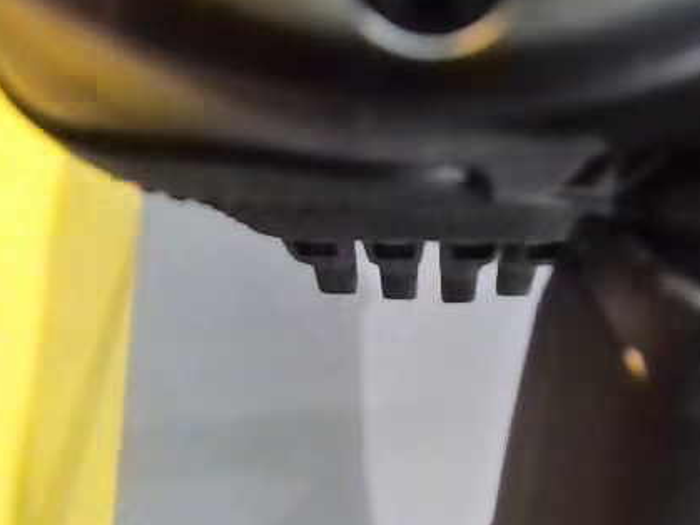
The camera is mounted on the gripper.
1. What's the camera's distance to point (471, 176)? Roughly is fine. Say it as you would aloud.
four centimetres
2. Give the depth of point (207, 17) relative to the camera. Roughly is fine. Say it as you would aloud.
four centimetres
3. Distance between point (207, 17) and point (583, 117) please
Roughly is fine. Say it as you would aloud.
three centimetres
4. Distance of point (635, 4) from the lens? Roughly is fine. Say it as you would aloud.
four centimetres
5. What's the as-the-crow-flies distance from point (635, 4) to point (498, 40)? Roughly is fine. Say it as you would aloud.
one centimetre
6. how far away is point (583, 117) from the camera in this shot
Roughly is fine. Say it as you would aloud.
four centimetres
